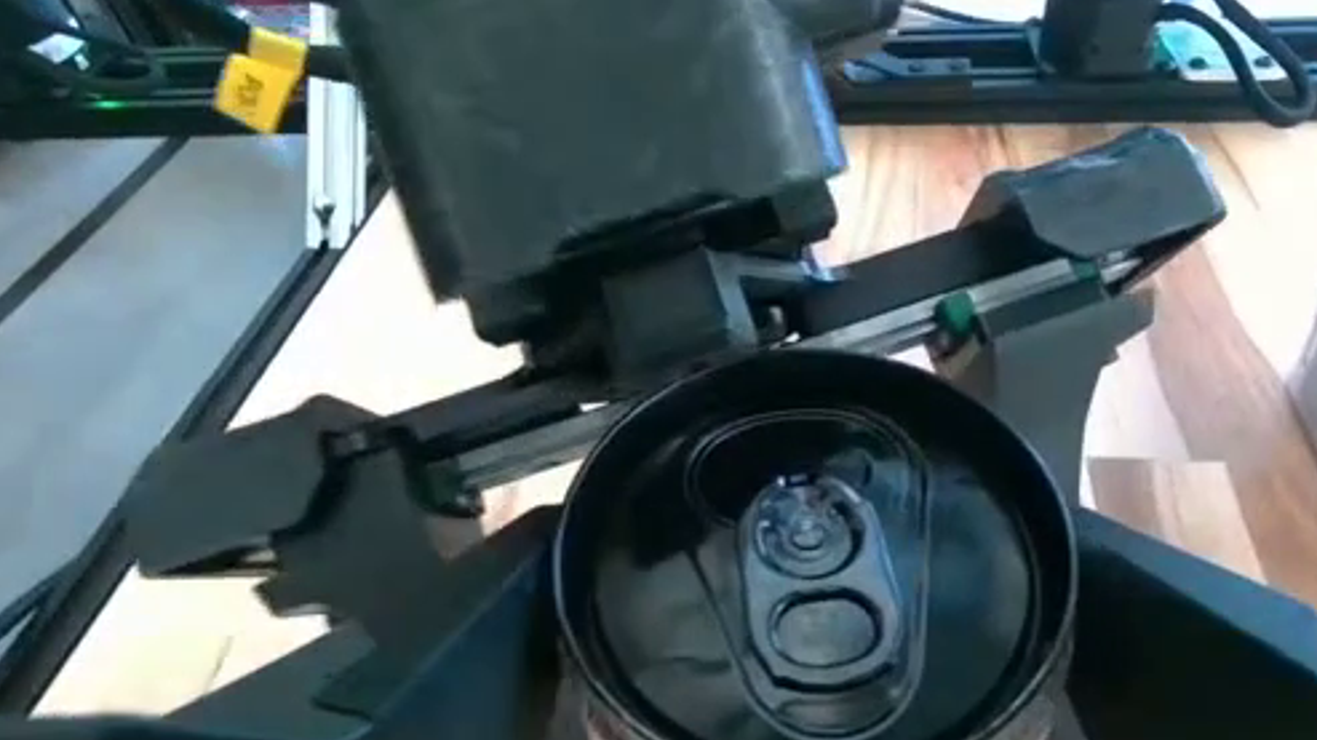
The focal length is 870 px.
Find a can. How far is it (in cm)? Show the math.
Position in the image: (813, 540)
Opposite edges: (559, 610), (1069, 610)
Apparent size = 1069 − 559 = 510 px
Physical size ≈ 5.1 cm
Depth = focal length × physical size ÷ apparent size = 870 × 5.1 ÷ 510 = 8.7 cm
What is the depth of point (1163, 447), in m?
0.295
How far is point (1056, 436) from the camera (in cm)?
14.1
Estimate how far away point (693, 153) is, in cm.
9.1
